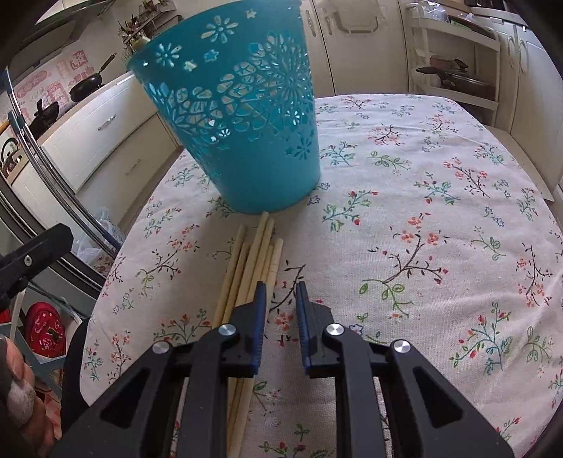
Tell me the distance from the viewpoint to the floral tablecloth located at [405, 211]. Measure in centimeters. Answer in JSON.
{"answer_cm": 14.7}
Tell me the distance from the viewpoint to the teal cut-out basket located at [246, 123]. Measure in centimeters. Answer in JSON.
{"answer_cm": 11.5}
Tell me the distance from the viewpoint to the spot at pixel [294, 60]. Measure in centimeters. Answer in JSON.
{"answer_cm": 9.9}
Tell me the distance from the viewpoint to the spot at pixel [400, 134]. Measure in centimeters. Answer in JSON.
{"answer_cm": 20.7}
Tell me the distance from the viewpoint to the spot at pixel [355, 345]. Measure in centimeters. Answer in JSON.
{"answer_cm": 6.9}
Tell me the distance from the viewpoint to the spot at pixel [421, 74]. Measure in centimeters. Answer in JSON.
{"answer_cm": 48.4}
So how far is the floral tablecloth located at [405, 211] from the teal cut-out basket located at [246, 123] in centimeters? Answer in JSON.
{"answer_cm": 13.0}
